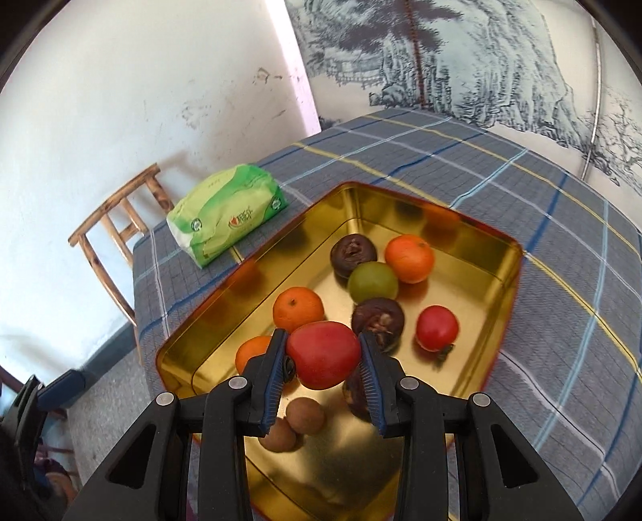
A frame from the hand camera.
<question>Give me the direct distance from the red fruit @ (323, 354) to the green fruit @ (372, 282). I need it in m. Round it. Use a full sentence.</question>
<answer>The segment joining the red fruit @ (323, 354) and the green fruit @ (372, 282) has a length of 0.08 m.</answer>
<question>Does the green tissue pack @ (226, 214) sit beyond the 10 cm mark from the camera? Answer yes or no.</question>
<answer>Yes</answer>
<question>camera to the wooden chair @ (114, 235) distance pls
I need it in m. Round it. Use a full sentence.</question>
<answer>The wooden chair @ (114, 235) appears at a camera distance of 0.57 m.</answer>
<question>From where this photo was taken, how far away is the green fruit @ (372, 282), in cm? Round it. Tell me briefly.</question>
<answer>The green fruit @ (372, 282) is at a depth of 17 cm.</answer>
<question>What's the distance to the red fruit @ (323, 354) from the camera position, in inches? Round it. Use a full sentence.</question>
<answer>From the lens, the red fruit @ (323, 354) is about 4 in away.</answer>
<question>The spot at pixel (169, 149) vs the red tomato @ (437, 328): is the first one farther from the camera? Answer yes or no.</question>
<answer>Yes</answer>
